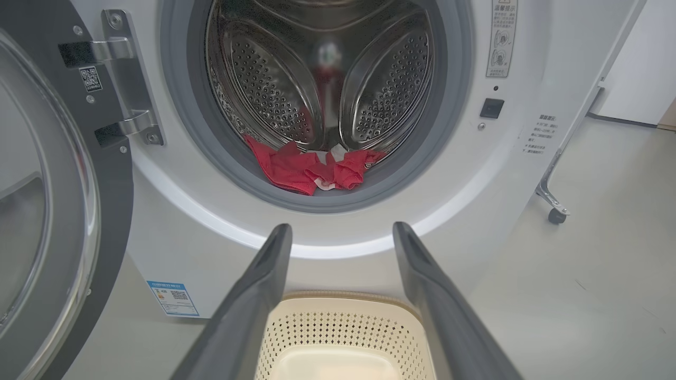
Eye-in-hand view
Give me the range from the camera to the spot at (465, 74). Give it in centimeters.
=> 25.0
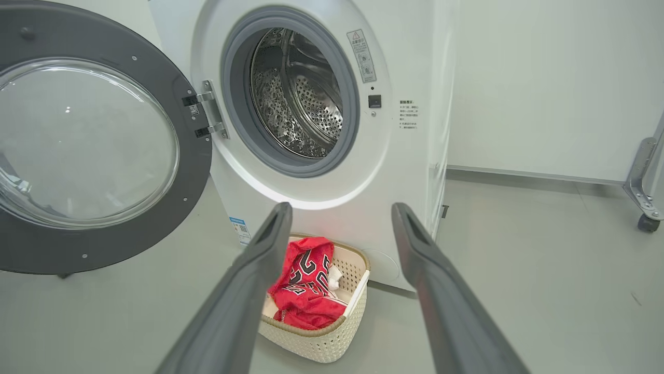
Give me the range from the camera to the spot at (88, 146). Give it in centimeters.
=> 39.8
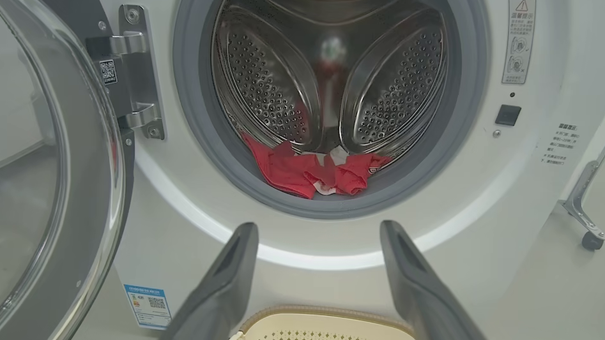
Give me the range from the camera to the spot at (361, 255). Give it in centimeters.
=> 40.3
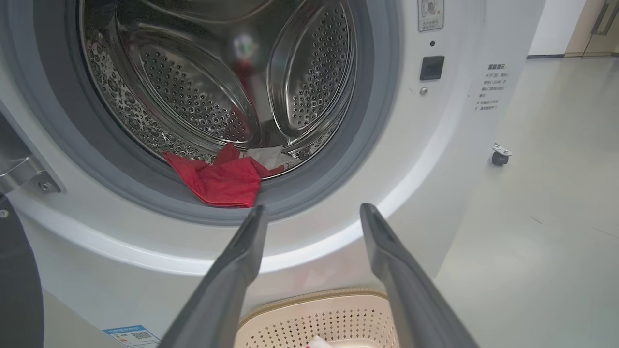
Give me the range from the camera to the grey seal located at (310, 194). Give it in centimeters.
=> 27.2
